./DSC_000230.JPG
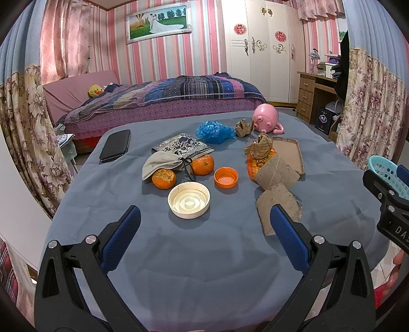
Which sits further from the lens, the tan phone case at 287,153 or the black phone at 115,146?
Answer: I'd go with the black phone.
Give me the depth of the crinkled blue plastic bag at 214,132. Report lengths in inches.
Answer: About 14.5 in.
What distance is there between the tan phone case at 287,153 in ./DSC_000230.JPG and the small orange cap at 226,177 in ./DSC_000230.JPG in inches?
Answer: roughly 6.7 in
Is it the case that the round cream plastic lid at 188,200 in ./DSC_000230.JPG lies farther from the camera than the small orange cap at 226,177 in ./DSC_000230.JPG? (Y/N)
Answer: N.
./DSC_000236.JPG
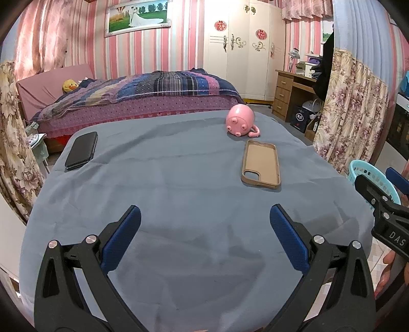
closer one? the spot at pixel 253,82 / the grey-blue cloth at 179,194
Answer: The closer one is the grey-blue cloth at 179,194.
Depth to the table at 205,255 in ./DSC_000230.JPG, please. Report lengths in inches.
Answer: Looks like 6.5 in.
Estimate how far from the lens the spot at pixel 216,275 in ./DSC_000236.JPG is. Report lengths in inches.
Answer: It's roughly 5.7 in from the lens.
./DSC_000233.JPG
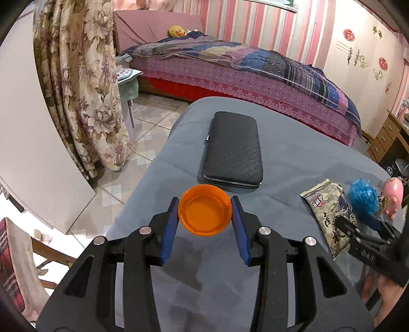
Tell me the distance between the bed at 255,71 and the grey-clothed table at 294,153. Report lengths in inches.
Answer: ~35.3 in
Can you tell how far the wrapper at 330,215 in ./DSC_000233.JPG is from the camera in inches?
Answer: 6.3 in from the camera.
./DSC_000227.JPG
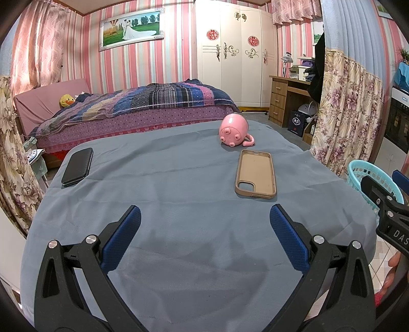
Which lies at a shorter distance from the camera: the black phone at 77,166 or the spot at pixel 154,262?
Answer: The spot at pixel 154,262 is nearer the lens.
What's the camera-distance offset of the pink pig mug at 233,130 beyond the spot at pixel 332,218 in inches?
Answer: by 7.8 in
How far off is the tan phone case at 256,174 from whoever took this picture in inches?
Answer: Close to 12.1 in.
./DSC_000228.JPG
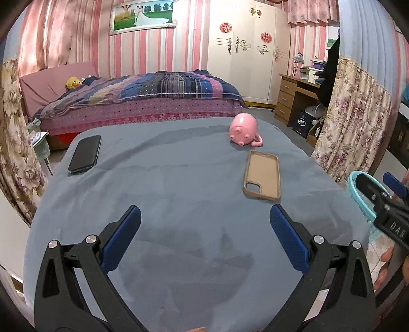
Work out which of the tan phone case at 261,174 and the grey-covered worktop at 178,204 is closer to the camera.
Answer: The grey-covered worktop is closest.
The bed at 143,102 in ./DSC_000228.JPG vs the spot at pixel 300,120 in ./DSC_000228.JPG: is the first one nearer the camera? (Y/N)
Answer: Y.
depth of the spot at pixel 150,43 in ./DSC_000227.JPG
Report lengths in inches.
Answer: Estimated at 89.2 in.
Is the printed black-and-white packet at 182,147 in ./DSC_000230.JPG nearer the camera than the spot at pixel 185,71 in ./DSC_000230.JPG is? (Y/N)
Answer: Y.
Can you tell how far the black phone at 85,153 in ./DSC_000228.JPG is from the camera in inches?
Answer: Estimated at 12.8 in.
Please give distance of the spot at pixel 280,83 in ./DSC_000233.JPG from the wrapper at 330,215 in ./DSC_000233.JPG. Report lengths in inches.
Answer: About 39.0 in apart.
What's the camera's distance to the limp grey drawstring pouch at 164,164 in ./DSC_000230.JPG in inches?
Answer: Approximately 11.0 in.
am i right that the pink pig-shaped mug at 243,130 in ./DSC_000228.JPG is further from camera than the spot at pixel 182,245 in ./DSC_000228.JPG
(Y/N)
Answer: Y.
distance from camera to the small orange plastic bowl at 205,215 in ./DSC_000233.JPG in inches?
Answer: 4.5 in or so.
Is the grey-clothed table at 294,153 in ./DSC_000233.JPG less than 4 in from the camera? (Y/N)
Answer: N.
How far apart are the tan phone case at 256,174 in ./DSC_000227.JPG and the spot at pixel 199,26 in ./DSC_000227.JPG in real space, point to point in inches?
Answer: roughly 106.9 in
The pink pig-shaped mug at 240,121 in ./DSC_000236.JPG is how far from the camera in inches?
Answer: Depth: 15.3 in.
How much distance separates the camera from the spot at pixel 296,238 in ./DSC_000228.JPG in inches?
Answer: It's about 2.7 in away.
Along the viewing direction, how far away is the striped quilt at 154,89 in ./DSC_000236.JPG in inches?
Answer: About 43.9 in.
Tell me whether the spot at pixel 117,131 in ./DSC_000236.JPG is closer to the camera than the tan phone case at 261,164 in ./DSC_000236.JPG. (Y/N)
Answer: N.
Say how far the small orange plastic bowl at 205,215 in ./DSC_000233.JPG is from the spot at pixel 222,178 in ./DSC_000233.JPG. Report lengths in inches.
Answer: approx 3.4 in
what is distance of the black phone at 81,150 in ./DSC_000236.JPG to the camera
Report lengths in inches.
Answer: 12.4 in.
